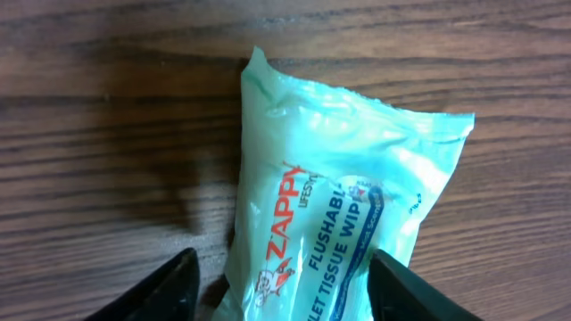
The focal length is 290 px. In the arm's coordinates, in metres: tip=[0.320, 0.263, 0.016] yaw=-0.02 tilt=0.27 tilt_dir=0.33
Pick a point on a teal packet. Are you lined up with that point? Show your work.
Teal packet: at (350, 159)
Where the gripper would land: (282, 265)
Error right in the image ≈ 0.024 m
Error up in the image ≈ 0.033 m
Image right, in the arm's axes = (cos(yaw), sin(yaw)) = (cos(-0.02), sin(-0.02)) = (1.000, -0.020)
Image up, in the arm's axes = (-sin(yaw), cos(yaw)) = (0.020, 1.000)
Move = error right * image right + error up * image up = 0.024 * (1.000, -0.020) + 0.033 * (0.020, 1.000) = (0.025, 0.033) m
Target = tip + move = (0.320, 0.263) + (0.025, 0.033) = (0.345, 0.296) m
Distance to move = sqrt(0.025^2 + 0.033^2) = 0.041 m
Lined up (within 0.02 m)? 0.041 >= 0.02, so no
